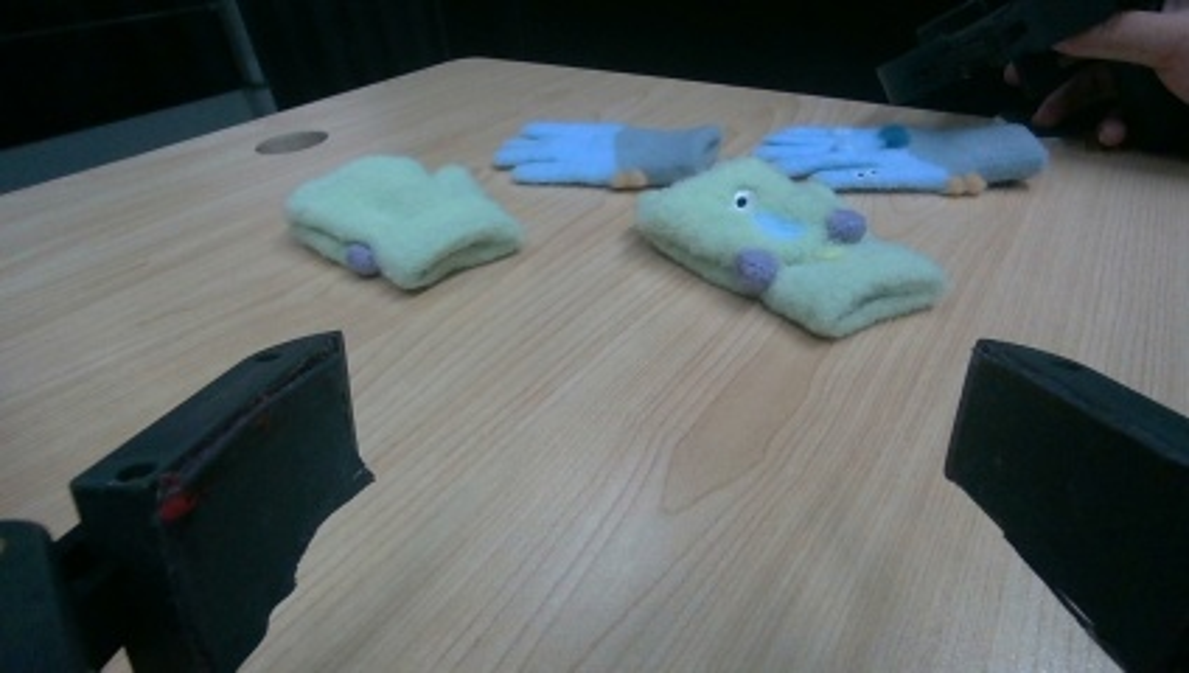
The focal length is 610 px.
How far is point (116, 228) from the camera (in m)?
0.326
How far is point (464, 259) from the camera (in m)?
0.257
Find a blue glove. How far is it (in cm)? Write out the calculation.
Pixel: (562, 152)
Edges: (500, 151), (713, 158)
Size in the image = √((713 − 500)² + (158 − 151)²) = 213 px
True size ≈ 12.5 cm
Depth = focal length × true size / size in the image = 610 × 12.5 / 213 = 35.8 cm
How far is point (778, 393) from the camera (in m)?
0.186
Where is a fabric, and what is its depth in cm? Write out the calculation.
Pixel: (399, 220)
Edges: (290, 222), (517, 222)
Size in the image = 517 − 290 = 227 px
True size ≈ 10.7 cm
Depth = focal length × true size / size in the image = 610 × 10.7 / 227 = 28.8 cm
